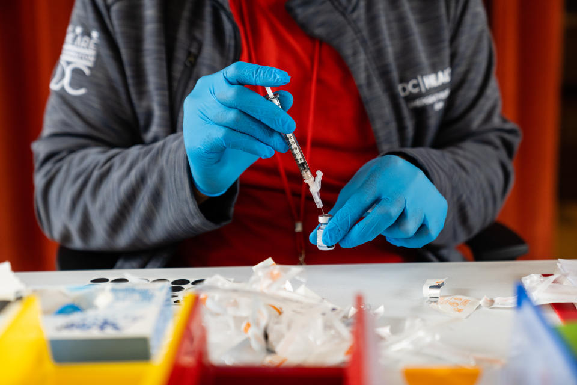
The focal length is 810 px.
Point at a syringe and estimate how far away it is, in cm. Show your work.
Position in the image: (300, 157)
Edge pixels: (267, 86), (323, 212)
Apparent size = √((323 - 267)² + (212 - 86)²) = 138 px
True size ≈ 12.8 cm
Depth = focal length · true size / apparent size = 810 · 12.8 / 138 = 75.1 cm
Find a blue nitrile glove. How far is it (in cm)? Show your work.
Position in the image: (392, 208)
Edge pixels: (310, 234), (442, 196)
Apparent size = √((442 - 310)² + (234 - 196)²) = 137 px
True size ≈ 13.4 cm
Depth = focal length · true size / apparent size = 810 · 13.4 / 137 = 79.2 cm
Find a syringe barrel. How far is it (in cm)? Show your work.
Position in the image: (294, 147)
Edge pixels: (273, 97), (308, 178)
Apparent size = √((308 - 273)² + (178 - 97)²) = 88 px
True size ≈ 8.2 cm
Depth = focal length · true size / apparent size = 810 · 8.2 / 88 = 75.5 cm
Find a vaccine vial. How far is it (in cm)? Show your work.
Position in the image: (320, 231)
Edge pixels: (322, 249), (323, 214)
Apparent size = √((323 - 322)² + (249 - 214)²) = 35 px
True size ≈ 3.3 cm
Depth = focal length · true size / apparent size = 810 · 3.3 / 35 = 76.4 cm
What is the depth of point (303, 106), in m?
0.912
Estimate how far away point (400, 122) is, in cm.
93.7
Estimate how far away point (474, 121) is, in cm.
96.6
